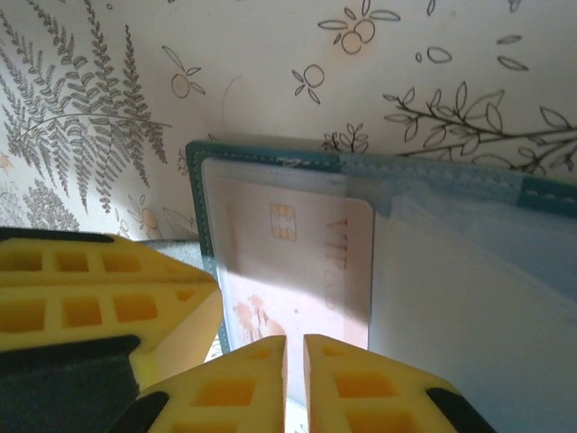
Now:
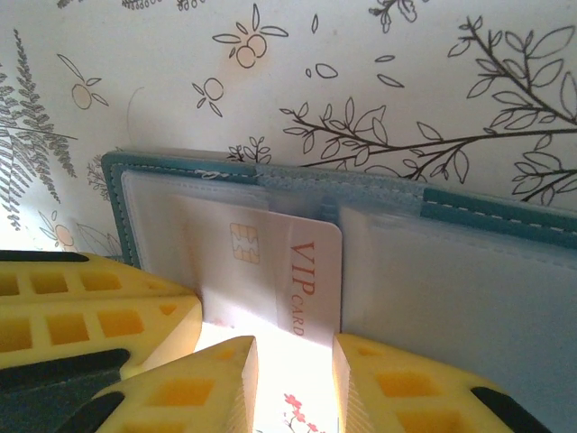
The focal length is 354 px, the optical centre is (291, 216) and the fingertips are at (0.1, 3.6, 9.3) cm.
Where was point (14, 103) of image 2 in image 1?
[118, 93]
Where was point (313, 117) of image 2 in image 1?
[419, 104]
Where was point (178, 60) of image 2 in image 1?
[280, 48]
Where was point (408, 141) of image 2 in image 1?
[528, 128]
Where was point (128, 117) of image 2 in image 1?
[223, 105]
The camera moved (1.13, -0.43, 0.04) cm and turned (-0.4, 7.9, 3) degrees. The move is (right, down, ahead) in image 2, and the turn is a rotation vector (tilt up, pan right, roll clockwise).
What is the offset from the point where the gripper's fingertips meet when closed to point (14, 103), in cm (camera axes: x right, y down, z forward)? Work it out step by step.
Same point in image 1: (118, 93)
Lens distortion: small
With the camera's turn undone = (118, 93) rotated by (0.4, -7.9, -3) degrees = (45, 91)
Parallax in x = 45 - 14 = 31 px
Pixels from centre = 45 - 291 = -246 px
Depth = (focal length * move right - pixels from centre * move ahead) / parallax = (354 * 1.13 - (-246) * 0.04) / 31 = (400.02 - (-9.84)) / 31 = 409.86 / 31 = 13.2 cm
Right of the camera ~ -10.5 cm
Down from the camera ~ -4.3 cm
From the fingertips = (right, down, depth) - fingertips = (-10.5, -4.3, 13.2) - (0.1, 3.6, 9.3) = (-10.6, -7.9, 3.9) cm
Would closing now pinch that exact spot? no
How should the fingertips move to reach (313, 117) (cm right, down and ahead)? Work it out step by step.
Same point in image 1: (419, 104)
Lens distortion: small
With the camera's turn undone = (419, 104) rotated by (0.4, -7.9, -3) degrees = (361, 100)
Parallax in x = 361 - 313 = 48 px
Pixels from centre = 361 - 291 = 70 px
Depth = (focal length * move right - pixels from centre * move ahead) / parallax = (354 * 1.13 - 70 * 0.04) / 48 = (400.02 - 2.8) / 48 = 397.22 / 48 = 8.3 cm
Right of the camera = (x - centre x) * depth / focal length = (313 - 291) * 8.3 / 354 = 0.5 cm
Down from the camera = (y - centre y) * depth / focal length = (117 - 216) * 8.3 / 354 = -2.3 cm
From the fingertips = (right, down, depth) - fingertips = (0.5, -2.3, 8.3) - (0.1, 3.6, 9.3) = (0.4, -5.9, -1.0) cm
Would closing now pinch that exact spot? no
